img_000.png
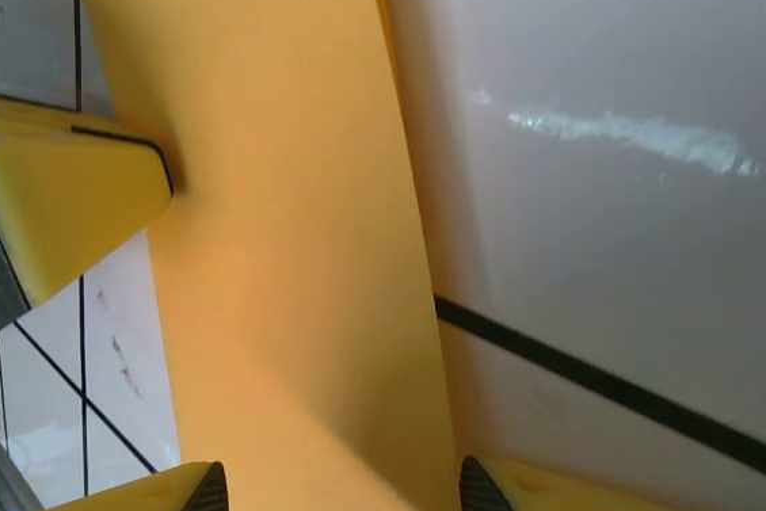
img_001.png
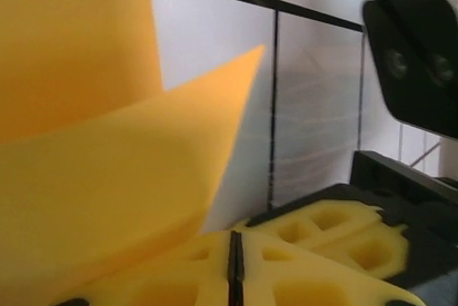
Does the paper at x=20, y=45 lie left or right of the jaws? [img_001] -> left
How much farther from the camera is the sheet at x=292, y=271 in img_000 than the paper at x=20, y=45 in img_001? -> 37 millimeters
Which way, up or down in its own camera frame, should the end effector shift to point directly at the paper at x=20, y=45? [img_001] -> up
